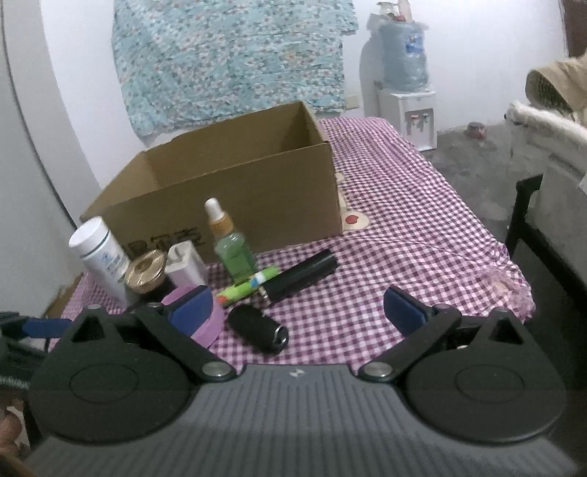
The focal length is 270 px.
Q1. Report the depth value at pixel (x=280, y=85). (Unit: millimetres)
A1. It's 1421 millimetres away.

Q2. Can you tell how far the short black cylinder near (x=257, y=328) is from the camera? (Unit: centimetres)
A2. Depth: 24.0 centimetres.

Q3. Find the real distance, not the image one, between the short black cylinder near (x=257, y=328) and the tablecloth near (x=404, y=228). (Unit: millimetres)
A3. 219 millimetres

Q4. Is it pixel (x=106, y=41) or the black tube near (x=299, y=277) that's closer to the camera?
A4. The black tube near (x=299, y=277) sits closer.

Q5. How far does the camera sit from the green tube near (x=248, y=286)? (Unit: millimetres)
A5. Maybe 285 millimetres.

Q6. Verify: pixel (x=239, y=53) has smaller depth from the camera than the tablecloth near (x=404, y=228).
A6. nope

